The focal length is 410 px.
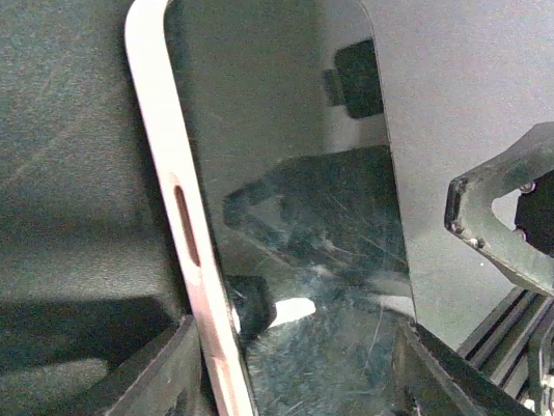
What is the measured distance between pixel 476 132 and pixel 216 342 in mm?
214

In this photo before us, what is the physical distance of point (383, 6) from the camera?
0.164m

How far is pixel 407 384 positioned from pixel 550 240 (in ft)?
0.309

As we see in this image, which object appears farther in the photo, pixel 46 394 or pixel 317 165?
pixel 317 165

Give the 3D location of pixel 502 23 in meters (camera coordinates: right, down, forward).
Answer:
(0.157, -0.129, 0.274)

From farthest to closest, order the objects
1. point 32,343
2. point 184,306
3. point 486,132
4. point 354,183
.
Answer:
point 486,132 > point 354,183 > point 184,306 > point 32,343

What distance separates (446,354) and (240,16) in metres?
0.084

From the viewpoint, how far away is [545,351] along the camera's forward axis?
1.064 feet

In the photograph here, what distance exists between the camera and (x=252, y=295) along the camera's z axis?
9.7cm

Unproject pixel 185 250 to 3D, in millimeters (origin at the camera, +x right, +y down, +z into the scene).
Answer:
(-20, 9, 92)

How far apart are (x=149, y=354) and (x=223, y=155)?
0.043 metres

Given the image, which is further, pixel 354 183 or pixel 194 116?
pixel 354 183

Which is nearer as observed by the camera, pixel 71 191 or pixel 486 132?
pixel 71 191

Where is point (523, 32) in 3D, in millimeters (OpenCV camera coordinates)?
(196, -140, 312)

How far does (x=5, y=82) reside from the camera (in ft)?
0.246

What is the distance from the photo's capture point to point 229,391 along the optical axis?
0.317ft

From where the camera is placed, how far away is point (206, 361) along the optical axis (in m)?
0.099

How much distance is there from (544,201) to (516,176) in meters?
0.035

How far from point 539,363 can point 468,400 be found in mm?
331

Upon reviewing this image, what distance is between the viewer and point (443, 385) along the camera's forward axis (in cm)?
6.7

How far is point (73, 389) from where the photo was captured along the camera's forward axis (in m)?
0.084

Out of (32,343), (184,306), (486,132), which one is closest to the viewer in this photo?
(32,343)

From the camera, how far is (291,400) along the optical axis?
4.21 inches
